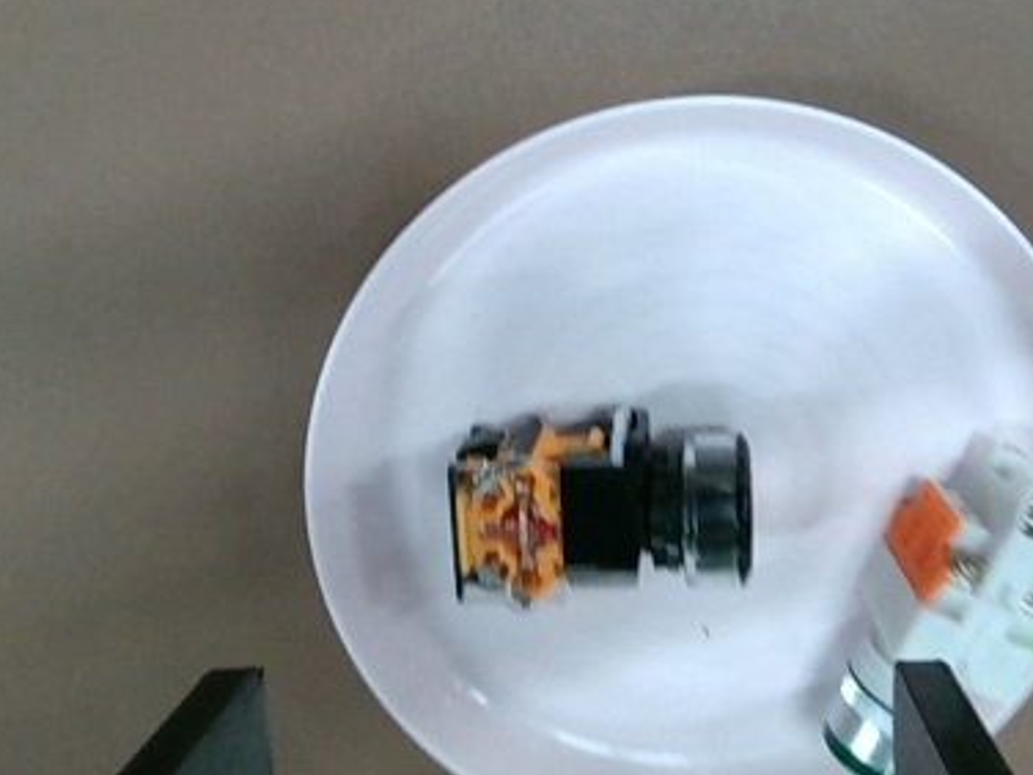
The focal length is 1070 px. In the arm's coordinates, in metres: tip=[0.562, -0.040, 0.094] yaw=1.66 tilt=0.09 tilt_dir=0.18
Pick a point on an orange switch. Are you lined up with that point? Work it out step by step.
Orange switch: at (586, 504)
Going straight down, the gripper lands at: (593, 506)
Offset right in the image ≈ -0.001 m
Offset up in the image ≈ 0.001 m
Image right, in the arm's axes = (cos(yaw), sin(yaw)) = (cos(1.66), sin(1.66)) = (-0.089, 0.996)
Image up, in the arm's axes = (-sin(yaw), cos(yaw)) = (-0.996, -0.089)
Move = offset right × image right + offset up × image up = -0.001 × (-0.089, 0.996) + 0.001 × (-0.996, -0.089) = (-0.001, -0.001) m
Target = tip + move = (0.562, -0.040) + (-0.001, -0.001) = (0.561, -0.041) m
Length of the move = √((-0.001)² + (-0.001)²) = 0.001 m
Lined up (within 0.02 m)? 0.001 < 0.02, so yes
